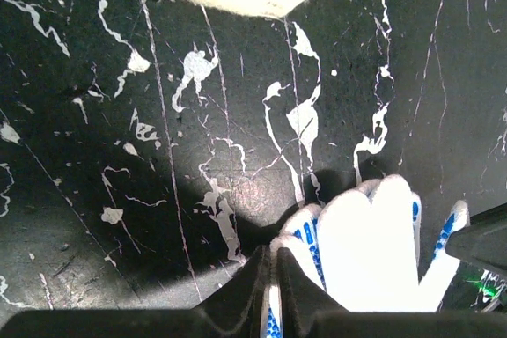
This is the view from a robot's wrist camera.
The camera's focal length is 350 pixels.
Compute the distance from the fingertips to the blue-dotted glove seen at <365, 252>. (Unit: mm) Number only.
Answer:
47
